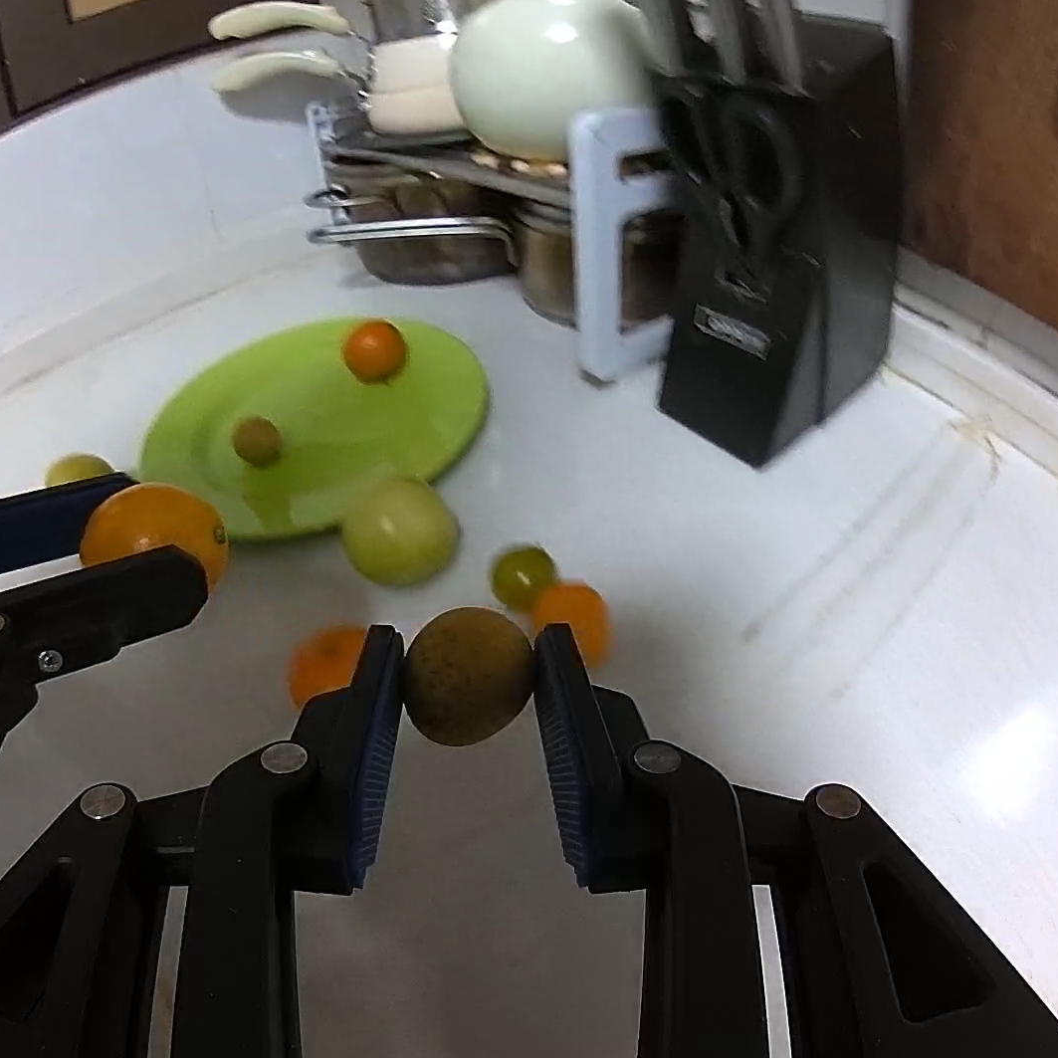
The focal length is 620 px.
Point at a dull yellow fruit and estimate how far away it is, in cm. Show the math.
Position in the image: (467, 665)
Edges: (415, 726), (515, 626)
Size in pixels = √((515 - 415)² + (726 - 626)²) = 141 px
True size ≈ 2.7 cm
Distance = focal length · true size / size in pixels = 620 · 2.7 / 141 = 11.9 cm
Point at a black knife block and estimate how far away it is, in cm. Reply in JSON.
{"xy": [770, 350], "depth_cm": 27.0}
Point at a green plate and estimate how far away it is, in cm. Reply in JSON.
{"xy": [350, 436], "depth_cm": 35.8}
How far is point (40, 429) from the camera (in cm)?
43.0
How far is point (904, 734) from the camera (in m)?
0.18
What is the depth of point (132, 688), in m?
0.24
